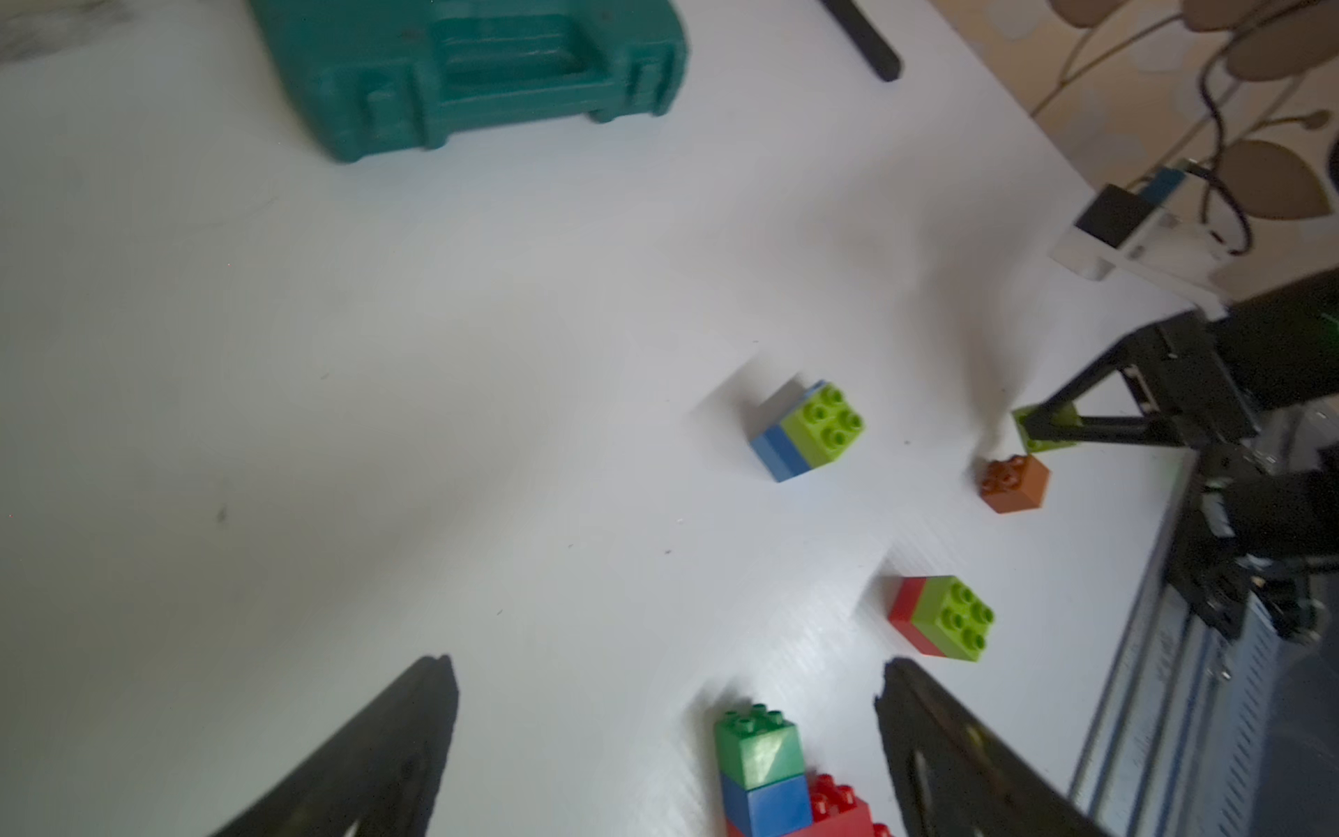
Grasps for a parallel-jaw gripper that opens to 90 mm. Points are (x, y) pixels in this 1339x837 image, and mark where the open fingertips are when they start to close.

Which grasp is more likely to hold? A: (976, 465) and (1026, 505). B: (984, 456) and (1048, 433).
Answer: A

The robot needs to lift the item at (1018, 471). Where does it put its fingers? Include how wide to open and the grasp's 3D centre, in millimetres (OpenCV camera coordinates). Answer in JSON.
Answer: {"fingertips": [[967, 439], [1033, 539]], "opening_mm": 80, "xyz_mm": [242, 49, 341]}

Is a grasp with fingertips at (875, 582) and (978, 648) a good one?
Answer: Yes

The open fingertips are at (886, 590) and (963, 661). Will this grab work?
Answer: Yes

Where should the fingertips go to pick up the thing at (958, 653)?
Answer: [[889, 582], [959, 669]]

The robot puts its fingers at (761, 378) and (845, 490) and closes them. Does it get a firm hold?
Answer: Yes

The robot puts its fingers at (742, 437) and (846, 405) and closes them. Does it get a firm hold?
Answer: Yes

